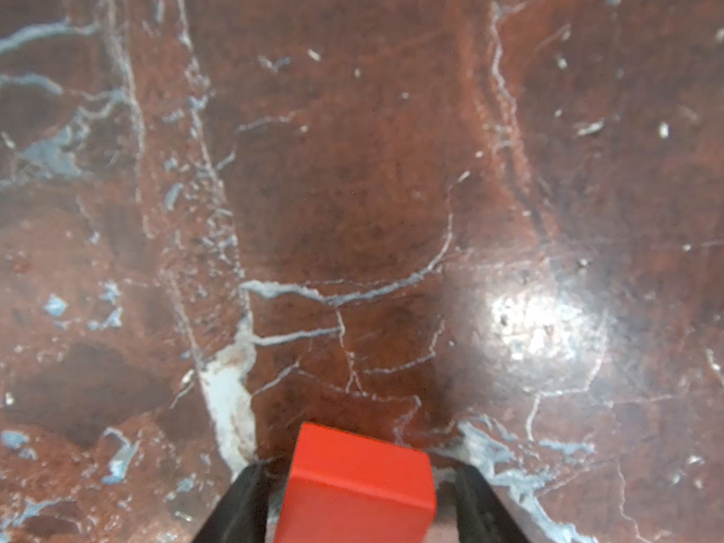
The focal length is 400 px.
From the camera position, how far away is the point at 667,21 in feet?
0.212

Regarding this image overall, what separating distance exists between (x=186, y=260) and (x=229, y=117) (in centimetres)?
2.8

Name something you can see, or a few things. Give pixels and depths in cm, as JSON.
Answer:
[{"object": "red block", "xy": [353, 517], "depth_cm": 8.2}]

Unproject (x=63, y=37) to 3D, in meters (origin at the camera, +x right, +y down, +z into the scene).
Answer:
(-0.052, -0.038, 0.068)

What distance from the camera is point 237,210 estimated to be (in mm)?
77

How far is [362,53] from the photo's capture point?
0.222 feet

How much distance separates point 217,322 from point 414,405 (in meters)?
0.047

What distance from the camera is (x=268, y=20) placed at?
0.217 ft

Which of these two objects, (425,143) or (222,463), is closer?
(425,143)

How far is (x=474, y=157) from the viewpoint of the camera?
0.072 m

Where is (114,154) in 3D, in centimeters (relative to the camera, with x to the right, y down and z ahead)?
(-4.6, -2.1, 7.4)

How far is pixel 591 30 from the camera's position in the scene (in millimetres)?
65

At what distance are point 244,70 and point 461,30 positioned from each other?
38mm

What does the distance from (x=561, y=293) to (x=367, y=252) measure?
4.0 cm

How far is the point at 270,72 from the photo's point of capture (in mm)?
69

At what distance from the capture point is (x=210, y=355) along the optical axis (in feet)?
0.287

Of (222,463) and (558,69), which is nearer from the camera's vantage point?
(558,69)

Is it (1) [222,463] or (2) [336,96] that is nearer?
(2) [336,96]
